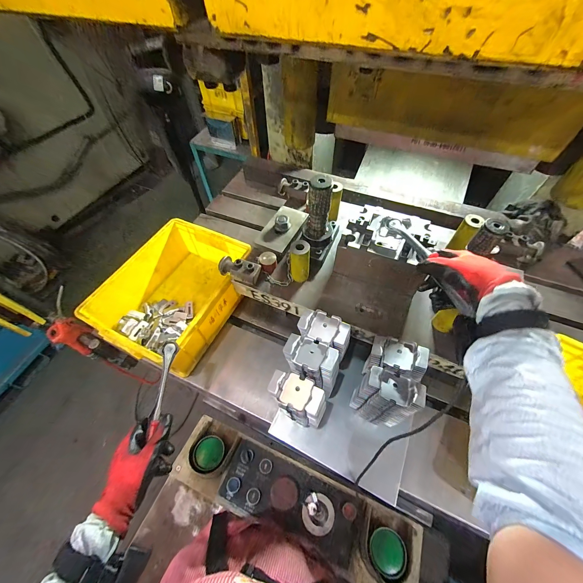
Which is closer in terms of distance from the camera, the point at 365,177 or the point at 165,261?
the point at 165,261

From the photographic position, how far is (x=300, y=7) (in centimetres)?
11.7

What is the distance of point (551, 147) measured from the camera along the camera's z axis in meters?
0.252

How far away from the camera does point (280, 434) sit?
0.543 m

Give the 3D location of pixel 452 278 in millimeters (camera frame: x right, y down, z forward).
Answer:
(226, -18, 368)

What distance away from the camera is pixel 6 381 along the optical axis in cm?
153.8

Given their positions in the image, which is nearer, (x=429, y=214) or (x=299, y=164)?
(x=429, y=214)

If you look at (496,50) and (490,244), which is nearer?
(496,50)

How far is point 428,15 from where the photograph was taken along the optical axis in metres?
0.103

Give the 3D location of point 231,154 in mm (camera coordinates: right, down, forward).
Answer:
(-303, -698, 1330)

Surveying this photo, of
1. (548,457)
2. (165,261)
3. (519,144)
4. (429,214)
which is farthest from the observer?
(429,214)

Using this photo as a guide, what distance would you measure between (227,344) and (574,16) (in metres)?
0.667

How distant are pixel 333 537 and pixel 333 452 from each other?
0.619 feet

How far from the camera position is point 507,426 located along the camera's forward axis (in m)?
0.256

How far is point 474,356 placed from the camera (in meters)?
0.320

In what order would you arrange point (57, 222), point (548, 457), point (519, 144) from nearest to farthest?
point (548, 457), point (519, 144), point (57, 222)

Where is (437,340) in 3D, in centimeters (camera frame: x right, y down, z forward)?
(28.3, 9.5, 50.6)

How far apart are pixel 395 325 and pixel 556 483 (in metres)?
0.335

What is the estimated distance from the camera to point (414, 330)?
523 millimetres

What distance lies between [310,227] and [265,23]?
47.0 centimetres

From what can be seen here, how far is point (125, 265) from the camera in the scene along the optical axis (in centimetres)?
64.2

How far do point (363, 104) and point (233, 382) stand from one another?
1.830ft

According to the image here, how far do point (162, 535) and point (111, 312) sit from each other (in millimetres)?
1084
